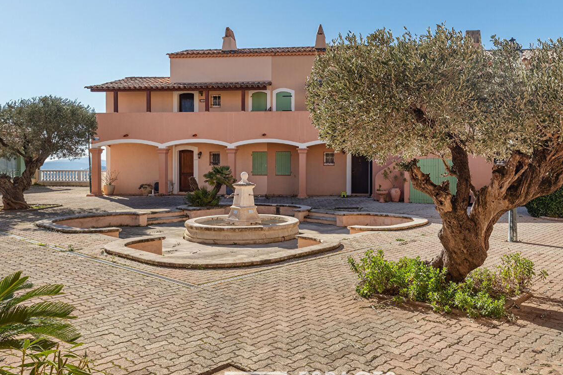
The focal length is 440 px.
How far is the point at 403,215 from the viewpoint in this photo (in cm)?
1445

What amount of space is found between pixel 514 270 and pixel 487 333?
5.54 ft

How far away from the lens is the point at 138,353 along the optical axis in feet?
14.4

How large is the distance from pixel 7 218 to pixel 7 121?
5123 mm

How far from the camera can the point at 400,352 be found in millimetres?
4194

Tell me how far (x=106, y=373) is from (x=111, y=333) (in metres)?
1.04

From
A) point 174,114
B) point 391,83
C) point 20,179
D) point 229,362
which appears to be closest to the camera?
point 229,362

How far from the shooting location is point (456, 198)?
5584mm

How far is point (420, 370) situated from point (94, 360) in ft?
9.69

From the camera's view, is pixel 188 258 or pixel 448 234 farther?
pixel 188 258

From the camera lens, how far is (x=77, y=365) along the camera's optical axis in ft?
13.8

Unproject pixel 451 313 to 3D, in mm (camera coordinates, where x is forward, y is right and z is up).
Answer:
(5251, 2096, -1549)

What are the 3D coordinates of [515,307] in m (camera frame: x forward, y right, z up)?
(5.45, 3.03, -1.56)

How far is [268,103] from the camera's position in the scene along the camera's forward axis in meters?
23.0

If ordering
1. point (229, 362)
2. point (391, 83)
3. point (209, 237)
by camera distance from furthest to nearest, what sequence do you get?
1. point (209, 237)
2. point (391, 83)
3. point (229, 362)

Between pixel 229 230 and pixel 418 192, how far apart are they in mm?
11651

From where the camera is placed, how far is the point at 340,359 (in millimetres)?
4088

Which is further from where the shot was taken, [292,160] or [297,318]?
[292,160]

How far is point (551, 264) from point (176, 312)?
6721 mm

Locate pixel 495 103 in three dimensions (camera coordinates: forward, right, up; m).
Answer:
(4.83, 2.50, 0.98)

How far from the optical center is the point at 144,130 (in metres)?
22.5

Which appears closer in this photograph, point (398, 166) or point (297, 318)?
point (297, 318)

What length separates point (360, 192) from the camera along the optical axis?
74.4ft
